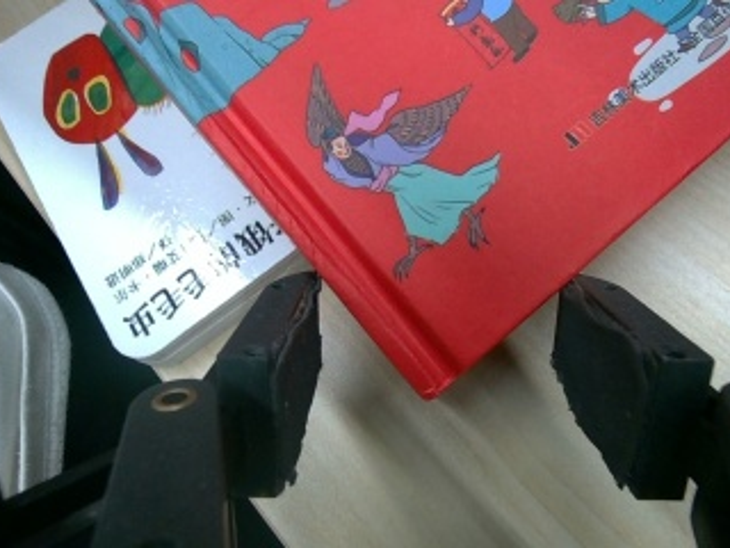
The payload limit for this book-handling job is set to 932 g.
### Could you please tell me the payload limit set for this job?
932 g

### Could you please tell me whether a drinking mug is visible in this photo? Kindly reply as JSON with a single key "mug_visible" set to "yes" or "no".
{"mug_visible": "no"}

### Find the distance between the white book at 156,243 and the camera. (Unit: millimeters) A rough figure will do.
132

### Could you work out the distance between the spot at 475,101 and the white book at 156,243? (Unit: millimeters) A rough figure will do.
90

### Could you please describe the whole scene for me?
A red hardcover book with cartoon figures, including a winged one in a teal skirt, partly overlaps a white book showing a red caterpillar face. They rest on a pale wood-look surface, with a grey rounded object at the left edge. Two black gripper fingers reach in from the bottom of the view.

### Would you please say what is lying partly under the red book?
A white book with a caterpillar face on its cover is partly under the red book.

